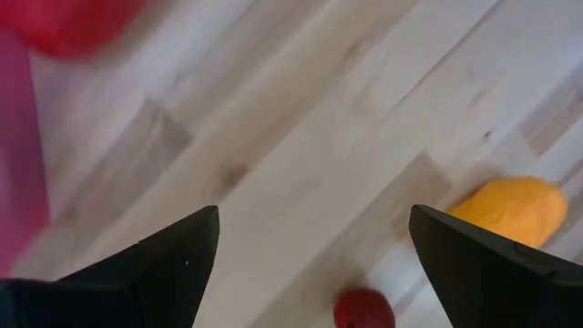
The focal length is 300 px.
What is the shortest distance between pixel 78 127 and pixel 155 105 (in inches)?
1.98

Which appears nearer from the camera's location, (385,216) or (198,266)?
(198,266)

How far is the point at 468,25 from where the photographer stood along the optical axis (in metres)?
0.226

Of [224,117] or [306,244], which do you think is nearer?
[224,117]

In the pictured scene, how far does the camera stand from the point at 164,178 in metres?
0.208

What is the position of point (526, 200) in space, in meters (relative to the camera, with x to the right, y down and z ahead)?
(0.177, 0.025, 0.221)

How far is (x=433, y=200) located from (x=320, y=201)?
102 mm

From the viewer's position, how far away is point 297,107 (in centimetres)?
21.5

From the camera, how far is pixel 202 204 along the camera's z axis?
218 mm

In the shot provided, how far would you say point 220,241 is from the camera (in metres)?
0.227

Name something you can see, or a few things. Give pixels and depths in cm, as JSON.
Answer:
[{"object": "red fruit", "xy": [364, 310], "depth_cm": 22.9}, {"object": "orange fruit", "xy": [510, 210], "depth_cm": 22.0}]

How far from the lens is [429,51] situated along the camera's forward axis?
8.83 inches

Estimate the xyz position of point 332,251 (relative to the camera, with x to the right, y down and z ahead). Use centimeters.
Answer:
(3.2, 7.0, 24.7)

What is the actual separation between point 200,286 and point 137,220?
0.487 feet

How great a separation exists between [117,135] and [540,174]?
356mm

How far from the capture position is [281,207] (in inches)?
9.05

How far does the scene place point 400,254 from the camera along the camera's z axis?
0.261 m

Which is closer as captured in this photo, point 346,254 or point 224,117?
point 224,117
